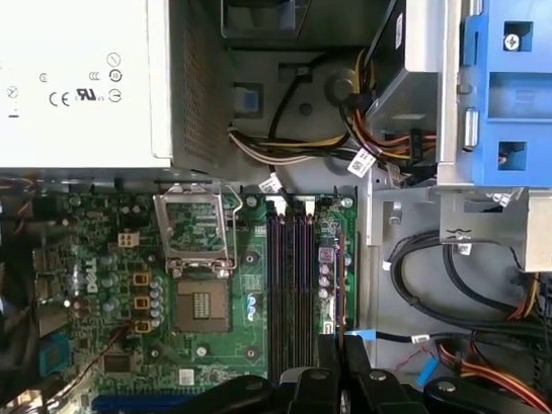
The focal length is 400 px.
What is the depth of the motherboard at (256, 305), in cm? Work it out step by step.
Actual span ≈ 22.5 cm
Edge pixels: (69, 322), (357, 297)
Span in pixels = √((357 − 69)² + (322 − 297)²) = 289 px
Depth = focal length × actual span / span in pixels = 400 × 22.5 / 289 = 31.1 cm
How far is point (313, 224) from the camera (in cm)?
30.2
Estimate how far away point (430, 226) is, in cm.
32.0
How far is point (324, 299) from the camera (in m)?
0.306
